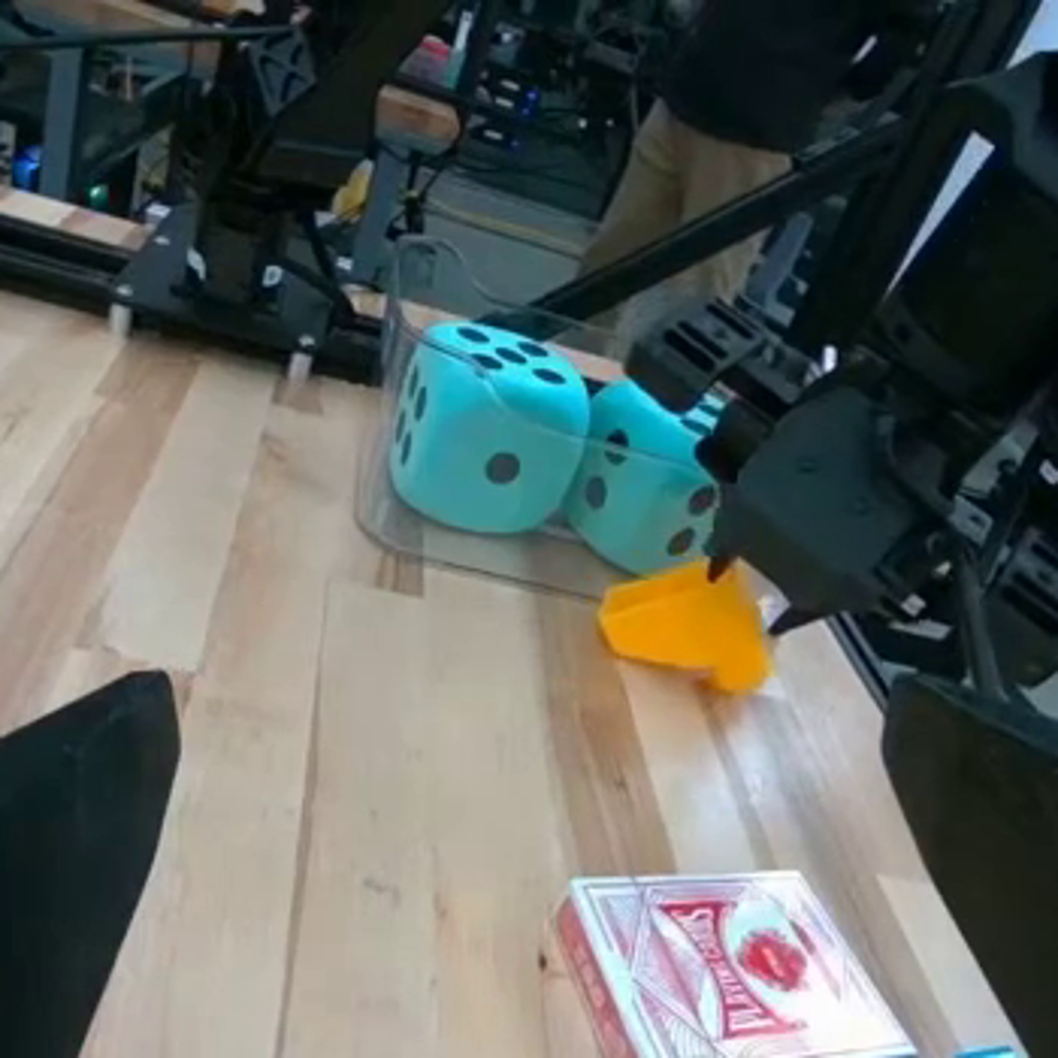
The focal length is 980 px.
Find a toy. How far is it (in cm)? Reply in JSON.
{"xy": [687, 615], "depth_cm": 43.3}
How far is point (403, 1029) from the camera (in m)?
0.264
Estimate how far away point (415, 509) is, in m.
0.491
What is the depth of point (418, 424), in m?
0.474
